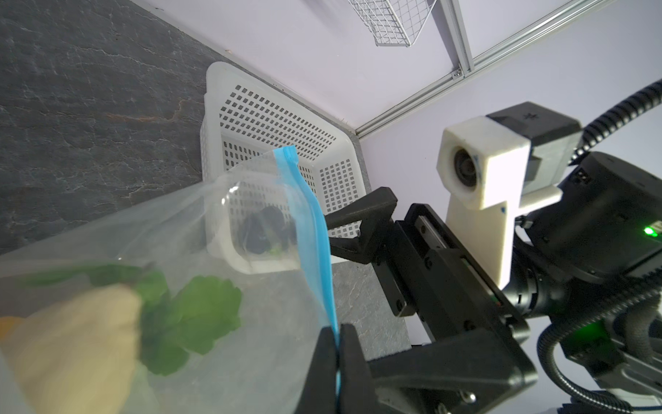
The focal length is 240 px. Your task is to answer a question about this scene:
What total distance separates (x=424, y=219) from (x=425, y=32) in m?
0.599

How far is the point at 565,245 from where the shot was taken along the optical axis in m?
0.149

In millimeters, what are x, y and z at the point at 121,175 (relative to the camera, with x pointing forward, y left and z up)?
(289, 246, 35)

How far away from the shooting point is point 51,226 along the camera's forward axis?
9.19 inches

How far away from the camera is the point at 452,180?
0.118m

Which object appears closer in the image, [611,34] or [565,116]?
[565,116]

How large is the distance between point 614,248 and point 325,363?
170 mm

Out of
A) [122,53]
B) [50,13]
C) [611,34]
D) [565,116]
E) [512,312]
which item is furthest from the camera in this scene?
[611,34]

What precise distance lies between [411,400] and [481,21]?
765mm

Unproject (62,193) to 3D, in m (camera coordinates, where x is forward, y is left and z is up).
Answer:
(0.245, 0.267, 0.013)

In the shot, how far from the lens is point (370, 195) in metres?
0.191

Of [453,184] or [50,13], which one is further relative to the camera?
[50,13]

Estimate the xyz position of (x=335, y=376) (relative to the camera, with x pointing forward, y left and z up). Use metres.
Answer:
(0.070, -0.001, -0.045)

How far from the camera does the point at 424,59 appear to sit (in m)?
0.677

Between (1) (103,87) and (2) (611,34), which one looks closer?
(1) (103,87)

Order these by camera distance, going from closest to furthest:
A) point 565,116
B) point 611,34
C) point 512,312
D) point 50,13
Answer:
point 565,116
point 512,312
point 50,13
point 611,34

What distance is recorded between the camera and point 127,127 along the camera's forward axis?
30.7 cm

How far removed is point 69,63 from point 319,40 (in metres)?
0.429

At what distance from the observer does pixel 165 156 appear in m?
0.334

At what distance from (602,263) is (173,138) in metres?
0.452

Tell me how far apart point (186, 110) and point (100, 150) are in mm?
133

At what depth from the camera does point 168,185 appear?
0.325m

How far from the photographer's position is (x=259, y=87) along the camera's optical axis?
369mm
